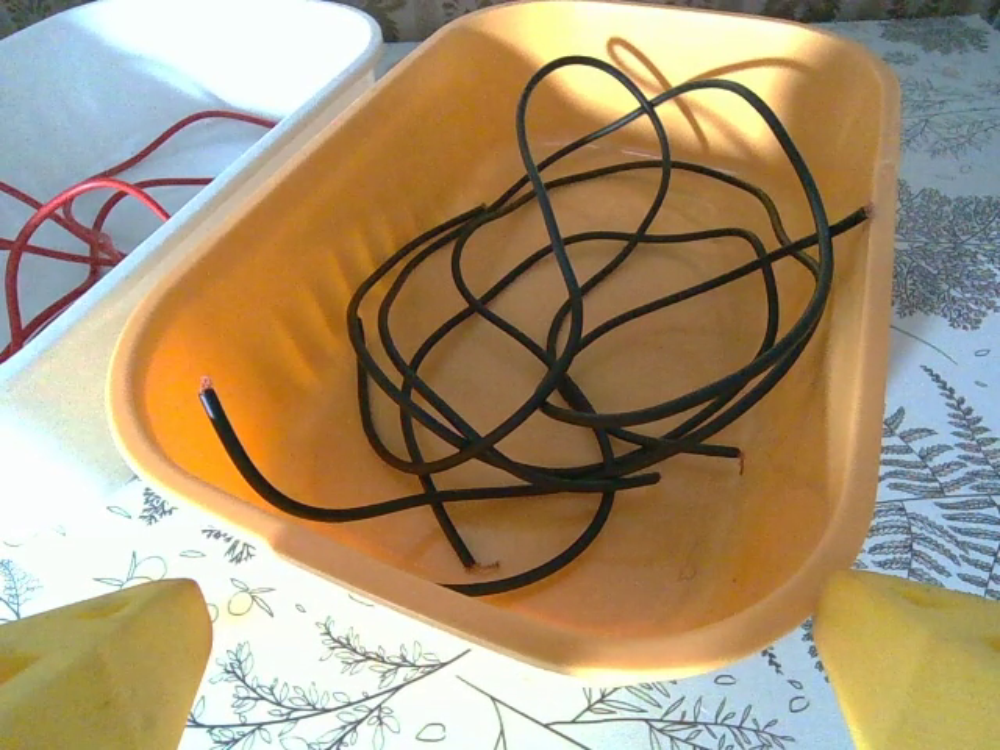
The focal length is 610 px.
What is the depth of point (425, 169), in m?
0.240
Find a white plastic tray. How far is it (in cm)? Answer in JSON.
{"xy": [105, 74], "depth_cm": 28.6}
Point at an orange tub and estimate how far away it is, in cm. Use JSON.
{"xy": [710, 561], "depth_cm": 16.2}
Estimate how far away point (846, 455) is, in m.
0.114
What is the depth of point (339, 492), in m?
0.179
